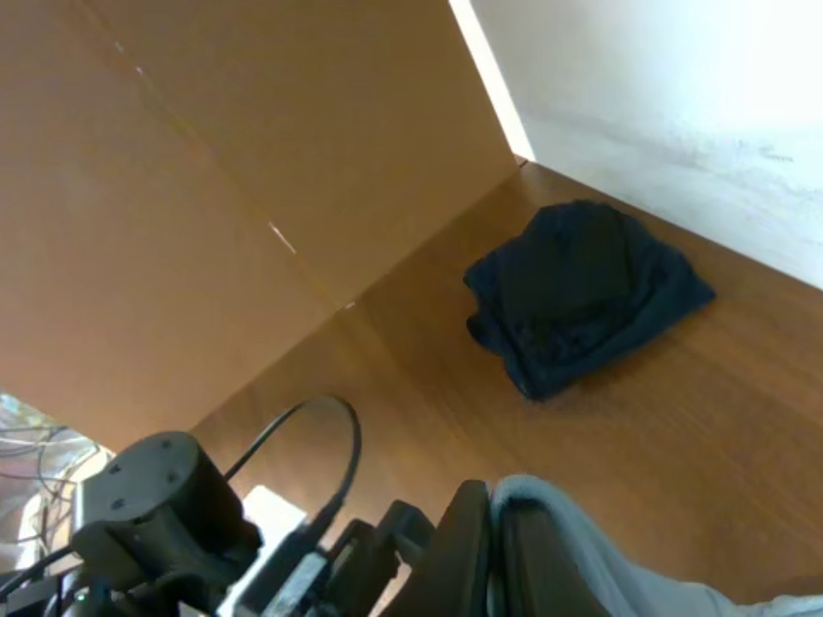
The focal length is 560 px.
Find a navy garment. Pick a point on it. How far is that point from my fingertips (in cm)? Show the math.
Where the fingertips would meet: pixel (492, 510), depth ≈ 9.5 cm
Navy garment: pixel (585, 285), depth ≈ 71.8 cm
Forward = object depth - fingertip depth = 71.8 - 9.5 = 62.3 cm
Right of the fingertips ≈ 11.8 cm
Down from the fingertips ≈ -6.2 cm
Distance = √(forward² + right² + down²) = √(62.3² + 11.8² + (-6.2)²) = 63.7 cm
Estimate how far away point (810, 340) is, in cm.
60.6
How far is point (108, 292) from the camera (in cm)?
74.9
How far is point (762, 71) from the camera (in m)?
0.52
